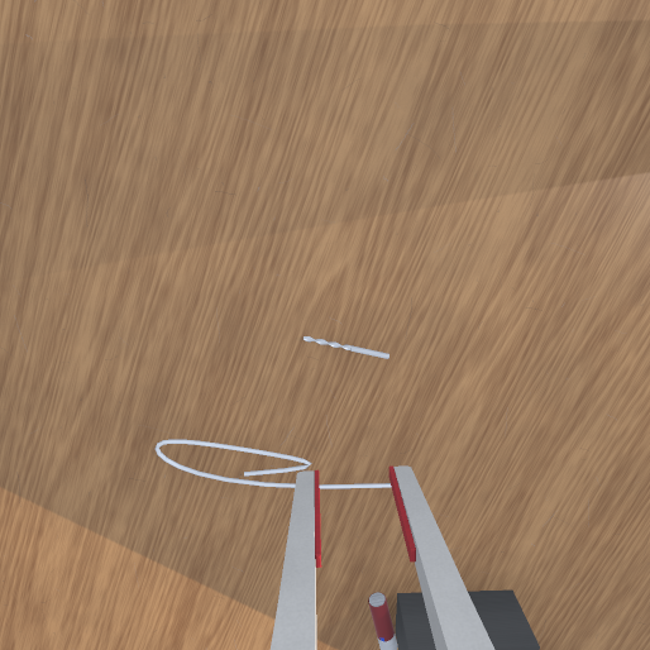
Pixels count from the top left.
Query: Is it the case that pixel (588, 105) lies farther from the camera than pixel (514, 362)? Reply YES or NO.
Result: NO.
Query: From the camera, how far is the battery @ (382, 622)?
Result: About 0.385 meters from the camera.
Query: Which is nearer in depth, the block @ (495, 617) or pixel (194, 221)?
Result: Pixel (194, 221) sits closer.
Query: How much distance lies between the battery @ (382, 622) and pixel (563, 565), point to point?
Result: It's about 0.150 meters.
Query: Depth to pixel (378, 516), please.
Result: Looks like 0.373 meters.
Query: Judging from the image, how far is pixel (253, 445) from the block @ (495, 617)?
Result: Straight line: 0.225 meters.
